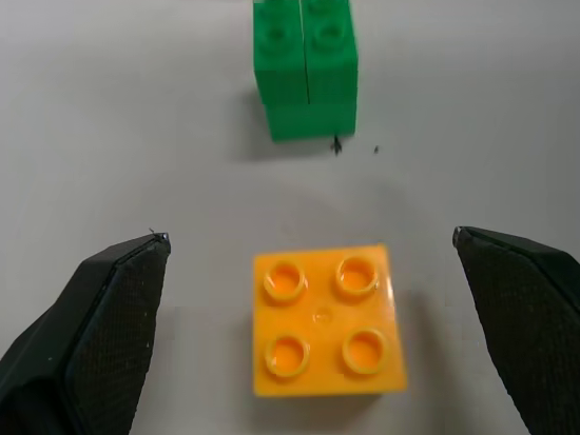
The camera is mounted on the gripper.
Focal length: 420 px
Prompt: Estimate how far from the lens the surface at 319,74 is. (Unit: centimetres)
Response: Somewhere near 12.2 cm.

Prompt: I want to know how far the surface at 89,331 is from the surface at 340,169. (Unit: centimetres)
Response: Roughly 10.1 cm.

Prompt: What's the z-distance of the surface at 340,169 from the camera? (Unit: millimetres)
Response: That's 144 mm.

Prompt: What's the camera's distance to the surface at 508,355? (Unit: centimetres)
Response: Maybe 8.0 cm.

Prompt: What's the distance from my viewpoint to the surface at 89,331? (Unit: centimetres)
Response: It's about 6.1 cm away.

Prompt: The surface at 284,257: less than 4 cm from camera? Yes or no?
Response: No

